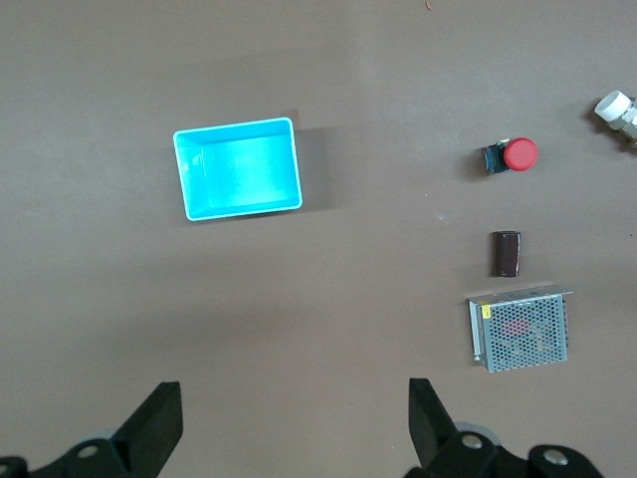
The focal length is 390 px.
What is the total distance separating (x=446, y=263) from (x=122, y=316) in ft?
1.576

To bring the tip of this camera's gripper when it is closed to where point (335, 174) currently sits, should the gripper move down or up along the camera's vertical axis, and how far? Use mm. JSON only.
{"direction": "up", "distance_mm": 157}

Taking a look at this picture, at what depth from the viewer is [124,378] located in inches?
23.07

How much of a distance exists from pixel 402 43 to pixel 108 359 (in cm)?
62.0

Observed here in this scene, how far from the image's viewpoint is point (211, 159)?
1.736 feet

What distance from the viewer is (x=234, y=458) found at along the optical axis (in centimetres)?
60.5

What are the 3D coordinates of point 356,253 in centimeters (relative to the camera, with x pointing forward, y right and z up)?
(55.0, 5.0, -1.4)

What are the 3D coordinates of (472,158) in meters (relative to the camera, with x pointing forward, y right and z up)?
(0.527, 0.206, 0.116)

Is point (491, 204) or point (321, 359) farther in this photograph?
point (321, 359)

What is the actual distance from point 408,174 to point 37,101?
518 mm

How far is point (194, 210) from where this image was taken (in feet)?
1.582

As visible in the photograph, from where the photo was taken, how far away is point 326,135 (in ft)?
1.722

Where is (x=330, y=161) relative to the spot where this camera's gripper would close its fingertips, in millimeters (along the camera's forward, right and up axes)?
(366, 23, 174)

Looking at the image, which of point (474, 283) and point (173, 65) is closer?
point (173, 65)

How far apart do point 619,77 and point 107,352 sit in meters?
0.817

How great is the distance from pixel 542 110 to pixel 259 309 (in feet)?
1.573

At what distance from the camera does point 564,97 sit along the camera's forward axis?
1.679 feet

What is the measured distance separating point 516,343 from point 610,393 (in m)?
0.195

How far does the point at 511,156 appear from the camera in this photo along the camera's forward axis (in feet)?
1.484

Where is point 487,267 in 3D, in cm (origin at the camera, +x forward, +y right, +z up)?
(55.1, 23.7, -3.4)

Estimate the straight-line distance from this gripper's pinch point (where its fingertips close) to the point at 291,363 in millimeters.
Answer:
432

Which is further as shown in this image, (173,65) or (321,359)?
(321,359)

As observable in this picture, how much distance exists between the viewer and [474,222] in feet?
1.774

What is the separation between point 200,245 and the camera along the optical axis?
0.551m

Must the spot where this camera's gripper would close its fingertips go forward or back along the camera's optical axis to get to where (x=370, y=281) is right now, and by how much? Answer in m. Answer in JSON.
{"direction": "forward", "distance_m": 0.392}
